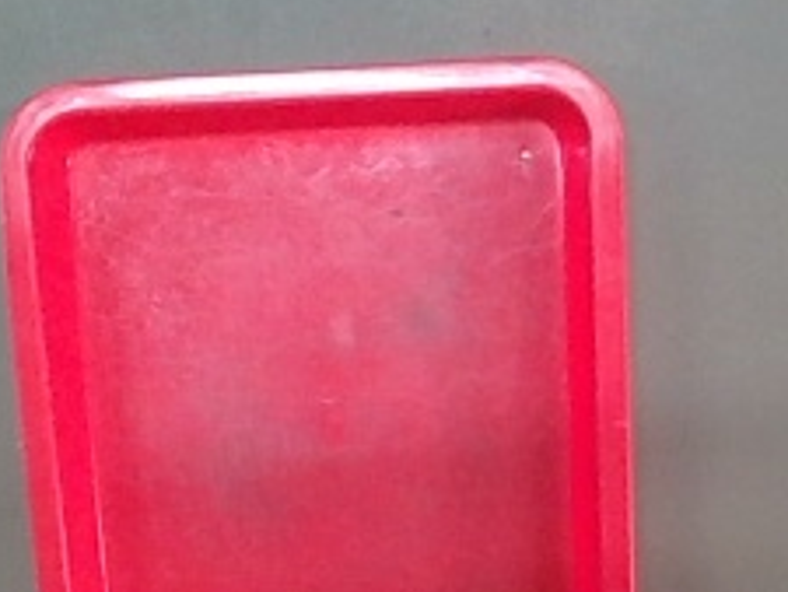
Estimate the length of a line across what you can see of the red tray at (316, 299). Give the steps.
Physical size ≈ 26.4 cm
Edges: (24, 451), (630, 429)
Apparent size = √((630 − 24)² + (451 − 429)²) = 606 px
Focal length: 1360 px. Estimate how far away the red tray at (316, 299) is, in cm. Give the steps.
Distance from the camera = focal length × physical size / apparent size = 1360 × 26.4 / 606 = 59.2 cm
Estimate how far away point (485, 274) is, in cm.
60.3
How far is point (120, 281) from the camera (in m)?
0.605
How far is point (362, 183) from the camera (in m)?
0.597
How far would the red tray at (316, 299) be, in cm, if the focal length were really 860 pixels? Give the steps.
Distance from the camera = focal length × physical size / apparent size = 860 × 26.4 / 606 = 37.5 cm
